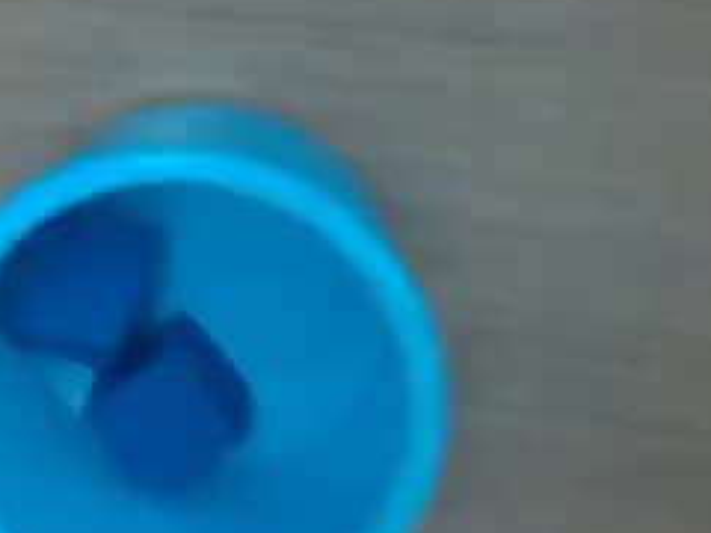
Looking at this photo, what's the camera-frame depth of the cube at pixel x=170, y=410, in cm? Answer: 38.7
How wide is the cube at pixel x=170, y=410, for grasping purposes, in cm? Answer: 3.3
